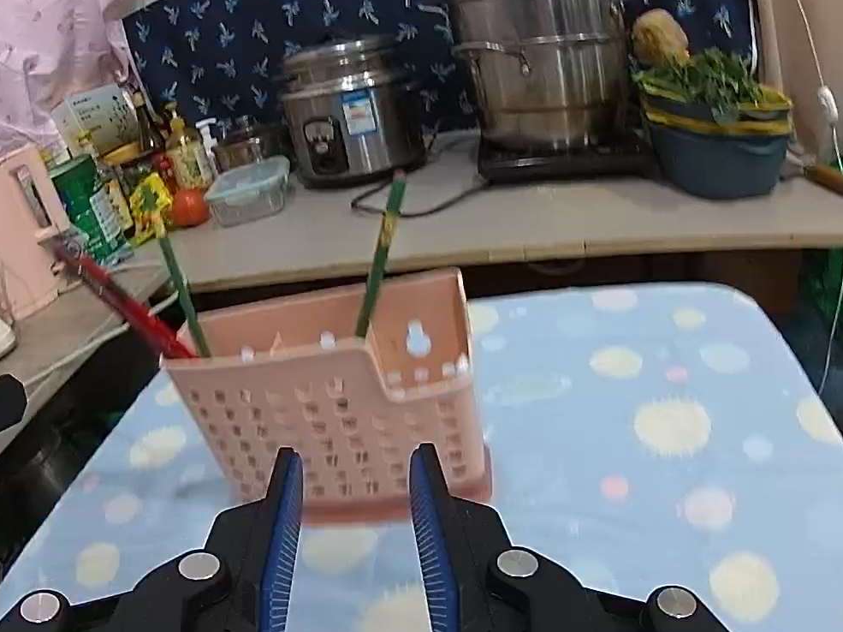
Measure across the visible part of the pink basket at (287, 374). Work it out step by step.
Real span ≈ 15.2 cm
Opposite edges: (308, 294), (339, 514)
Span in pixels = √((339 - 308)² + (514 - 294)²) = 222 px
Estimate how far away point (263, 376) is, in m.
0.298
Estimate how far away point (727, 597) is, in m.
0.218
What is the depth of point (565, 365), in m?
0.439
